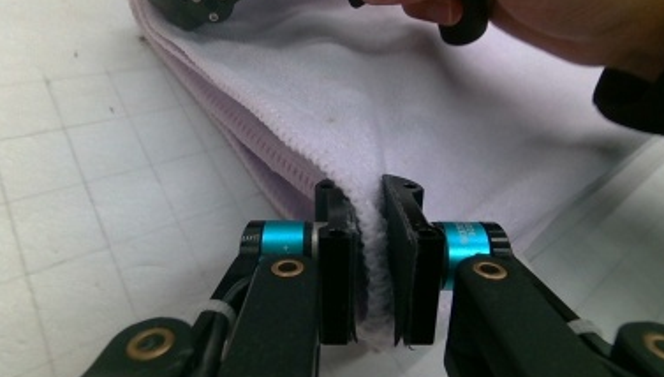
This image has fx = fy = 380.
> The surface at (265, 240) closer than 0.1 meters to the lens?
Yes.
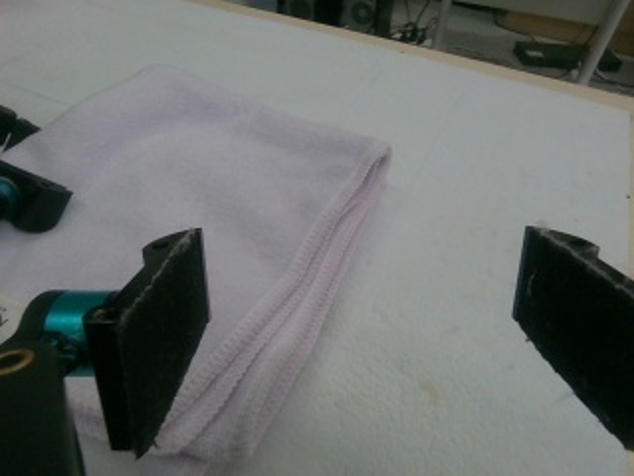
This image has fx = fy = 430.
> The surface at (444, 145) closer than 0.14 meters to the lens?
No.
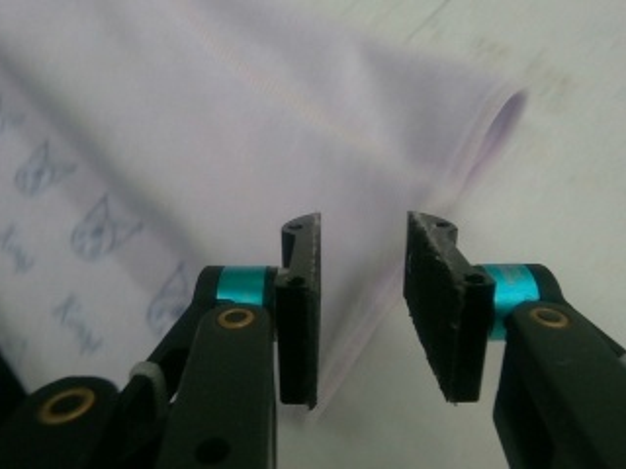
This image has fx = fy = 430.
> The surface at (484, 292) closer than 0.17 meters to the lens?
Yes.
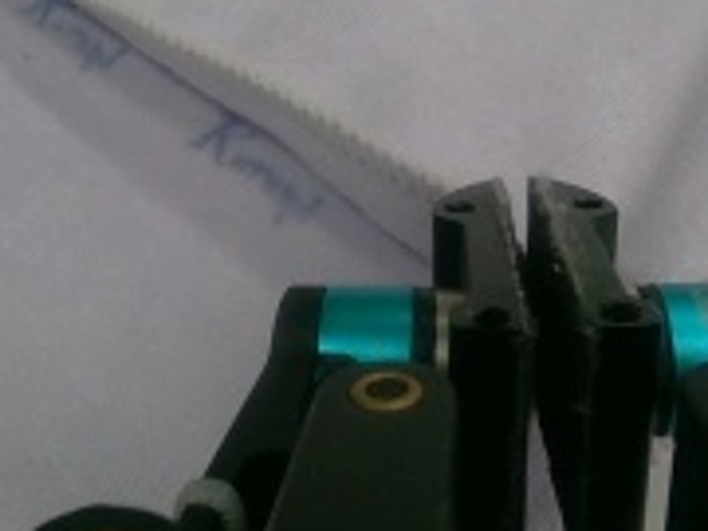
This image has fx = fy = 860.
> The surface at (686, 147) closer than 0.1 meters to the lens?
No.
